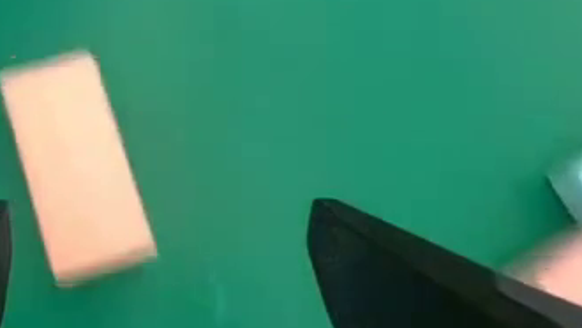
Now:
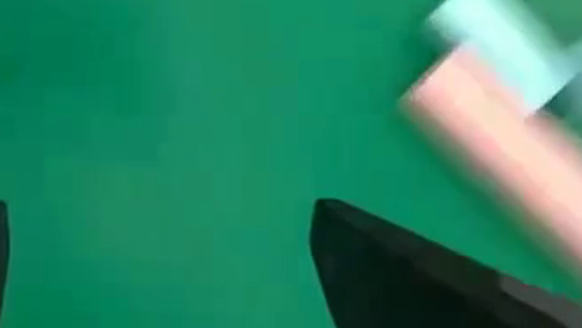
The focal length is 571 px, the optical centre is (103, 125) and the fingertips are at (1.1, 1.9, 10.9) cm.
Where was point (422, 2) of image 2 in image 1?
[545, 150]
